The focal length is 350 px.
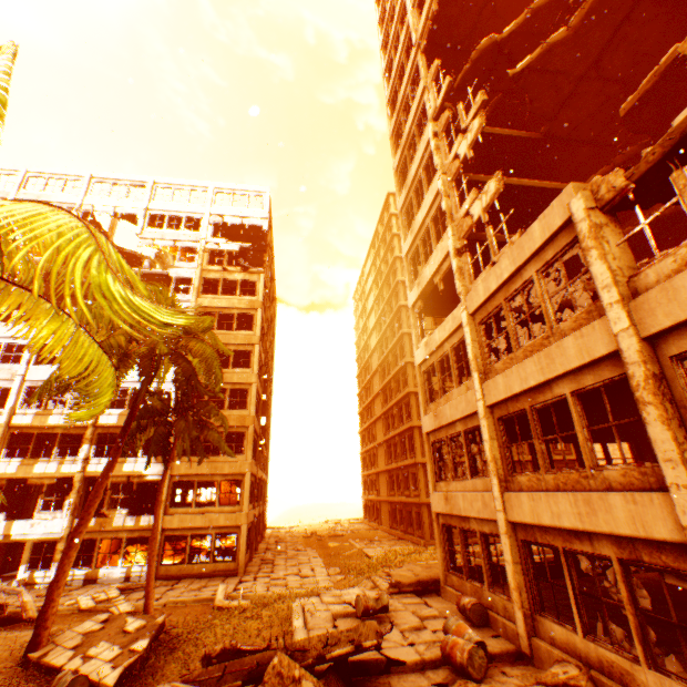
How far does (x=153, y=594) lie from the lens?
12404 millimetres

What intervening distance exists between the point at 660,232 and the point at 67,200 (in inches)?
1518

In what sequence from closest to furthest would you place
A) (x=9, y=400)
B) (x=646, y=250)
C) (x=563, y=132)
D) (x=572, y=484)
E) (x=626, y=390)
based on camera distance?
1. (x=572, y=484)
2. (x=626, y=390)
3. (x=646, y=250)
4. (x=563, y=132)
5. (x=9, y=400)

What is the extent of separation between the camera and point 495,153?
54.7ft

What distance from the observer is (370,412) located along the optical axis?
4903 cm

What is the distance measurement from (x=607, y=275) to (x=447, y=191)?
8624 mm

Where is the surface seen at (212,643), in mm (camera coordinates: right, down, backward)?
(-3501, 7987, -9524)

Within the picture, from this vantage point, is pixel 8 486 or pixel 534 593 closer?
pixel 534 593

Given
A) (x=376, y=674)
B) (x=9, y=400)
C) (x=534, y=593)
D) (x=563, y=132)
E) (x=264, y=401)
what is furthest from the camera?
(x=264, y=401)

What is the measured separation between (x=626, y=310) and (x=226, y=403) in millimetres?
23093

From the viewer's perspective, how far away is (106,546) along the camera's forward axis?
2477cm

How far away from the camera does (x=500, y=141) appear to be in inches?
633

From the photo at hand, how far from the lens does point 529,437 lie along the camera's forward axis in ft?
51.2

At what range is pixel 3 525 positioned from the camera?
66.0 feet

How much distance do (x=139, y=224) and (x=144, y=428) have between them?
21590mm

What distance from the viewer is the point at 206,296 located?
27.5m

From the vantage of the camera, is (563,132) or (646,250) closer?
(646,250)

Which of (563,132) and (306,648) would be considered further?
(563,132)

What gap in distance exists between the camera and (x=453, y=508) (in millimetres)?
12294

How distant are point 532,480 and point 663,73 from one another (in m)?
12.9

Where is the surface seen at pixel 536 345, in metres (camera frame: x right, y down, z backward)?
(4.64, 0.03, -8.54)

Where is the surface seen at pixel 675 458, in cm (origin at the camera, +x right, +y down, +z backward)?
(487, 168, -525)

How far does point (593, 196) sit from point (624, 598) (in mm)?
7382
